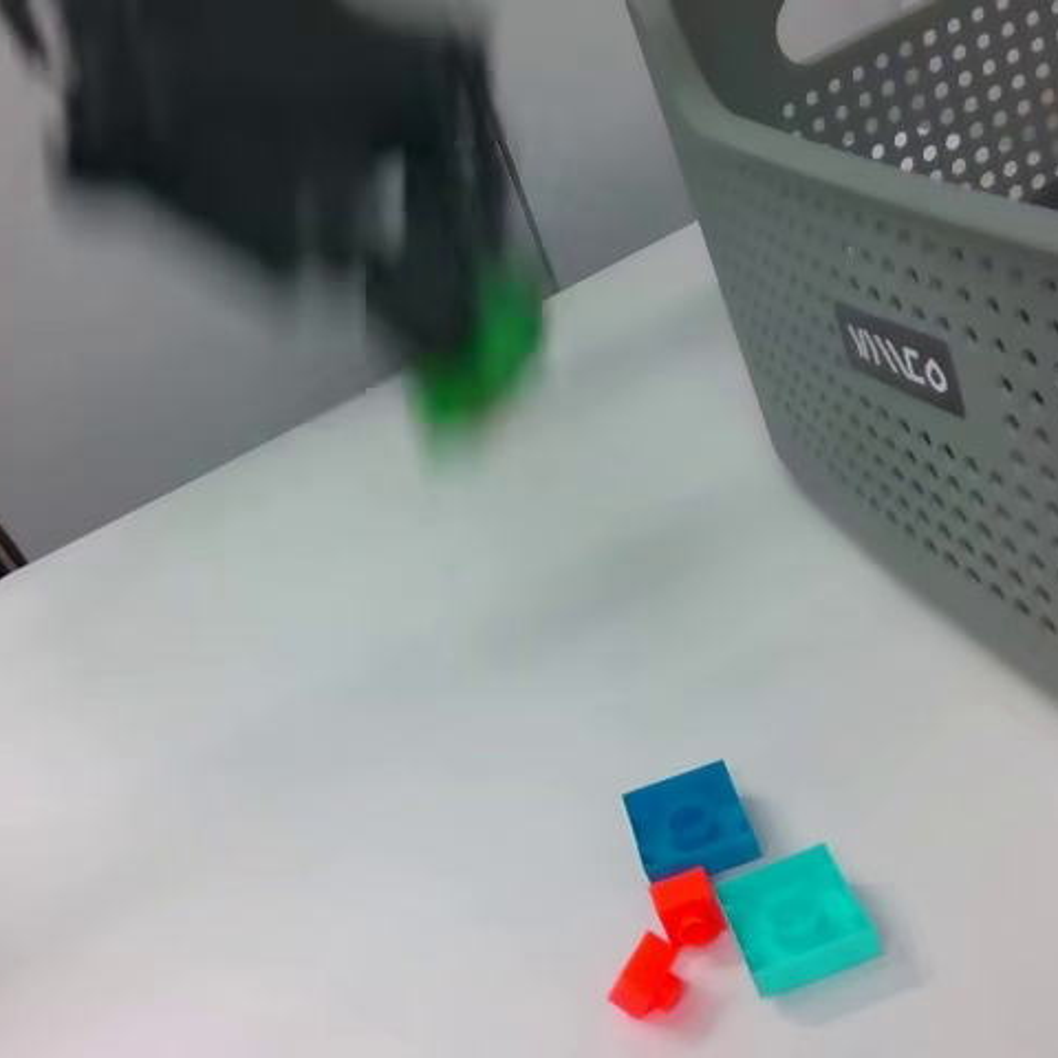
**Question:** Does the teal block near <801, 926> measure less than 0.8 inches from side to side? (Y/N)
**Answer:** N

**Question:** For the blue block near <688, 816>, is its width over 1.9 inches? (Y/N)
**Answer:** N

